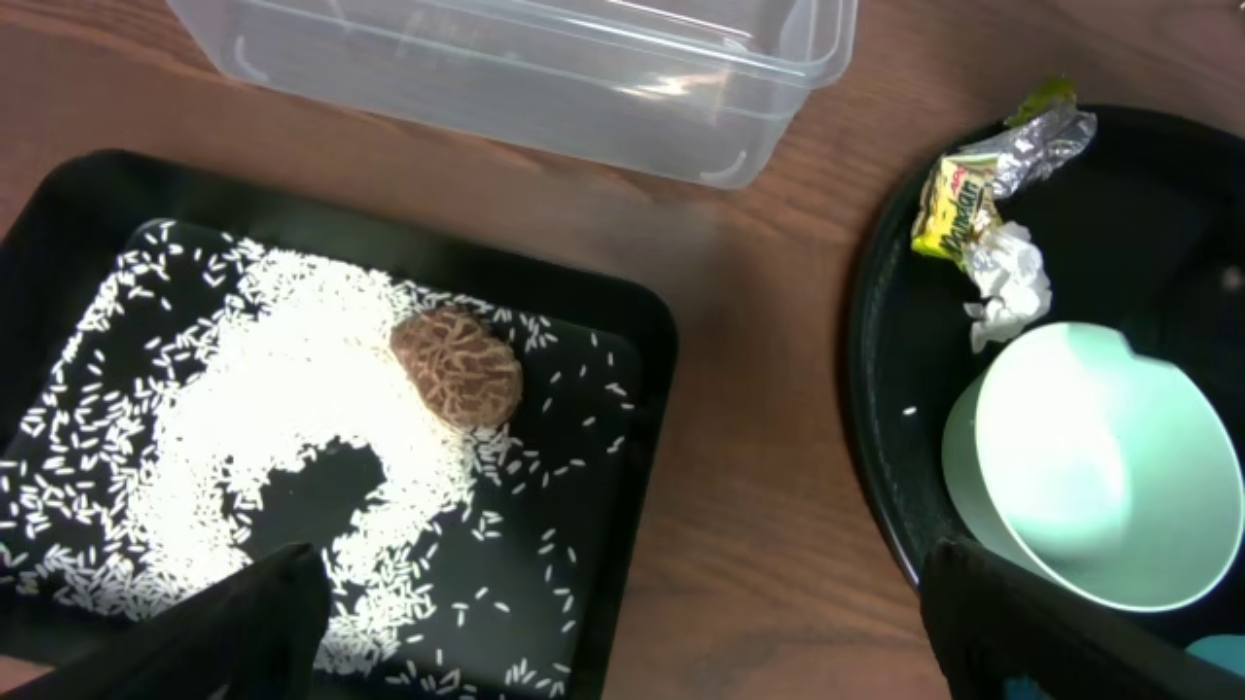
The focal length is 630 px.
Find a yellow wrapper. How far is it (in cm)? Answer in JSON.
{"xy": [958, 214], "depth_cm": 32.0}
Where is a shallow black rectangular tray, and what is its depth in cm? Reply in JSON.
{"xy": [113, 191], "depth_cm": 27.9}
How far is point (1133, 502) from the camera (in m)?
0.292
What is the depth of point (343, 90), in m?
0.315
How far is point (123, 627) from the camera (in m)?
0.243
